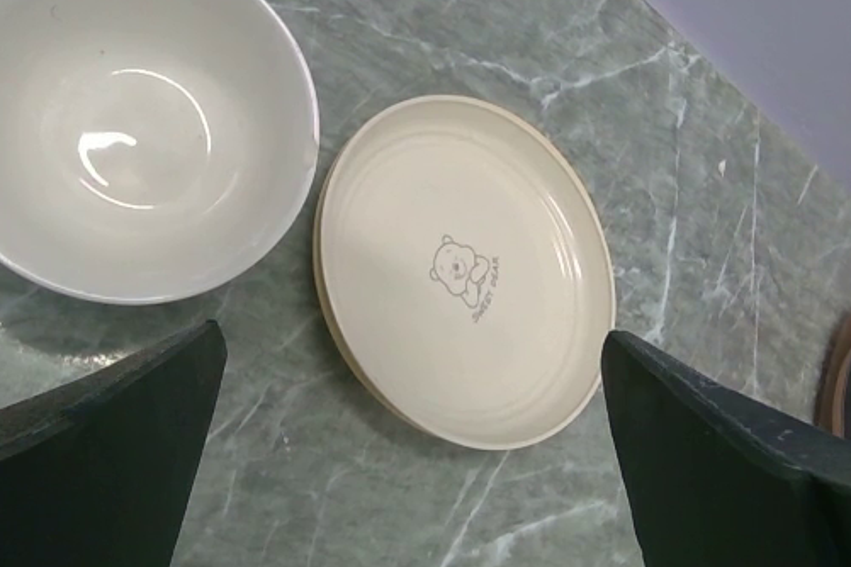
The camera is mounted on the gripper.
(1) What is the Euclidean distance from the gripper fingertips to the white plate at pixel (466, 289) (inches)? A rough figure will do.
Solution: about 9 inches
